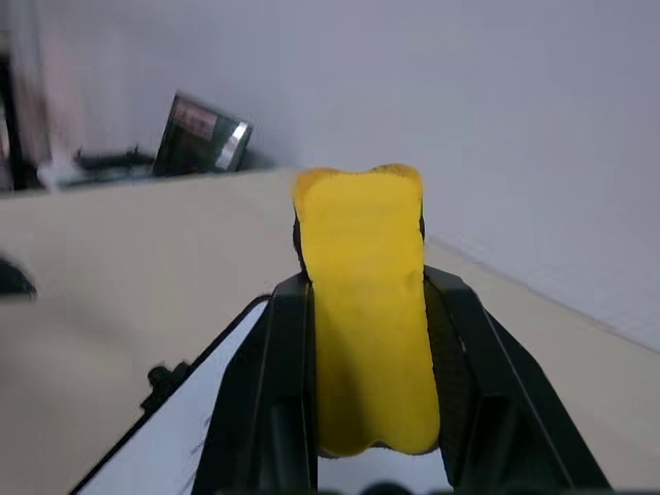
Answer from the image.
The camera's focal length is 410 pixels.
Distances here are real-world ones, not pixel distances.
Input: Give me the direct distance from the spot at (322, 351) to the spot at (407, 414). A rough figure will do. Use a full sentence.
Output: In the real scene, the spot at (322, 351) and the spot at (407, 414) are separated by 2 centimeters, point to point.
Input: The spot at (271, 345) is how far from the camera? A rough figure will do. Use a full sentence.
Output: In camera coordinates, the spot at (271, 345) has a depth of 7 centimeters.
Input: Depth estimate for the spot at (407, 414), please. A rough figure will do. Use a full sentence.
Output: The spot at (407, 414) appears at a camera distance of 8 centimeters.
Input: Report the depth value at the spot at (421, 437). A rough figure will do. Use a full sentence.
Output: Along the camera's viewing axis, the spot at (421, 437) is 8 centimeters out.
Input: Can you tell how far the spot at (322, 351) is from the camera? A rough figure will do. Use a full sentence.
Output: The spot at (322, 351) has a depth from the camera of 8 centimeters.
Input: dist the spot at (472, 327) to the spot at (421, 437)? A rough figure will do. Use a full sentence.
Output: A string stretched from the spot at (472, 327) to the spot at (421, 437) would measure 2 centimeters.
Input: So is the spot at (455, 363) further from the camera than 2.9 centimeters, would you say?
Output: yes
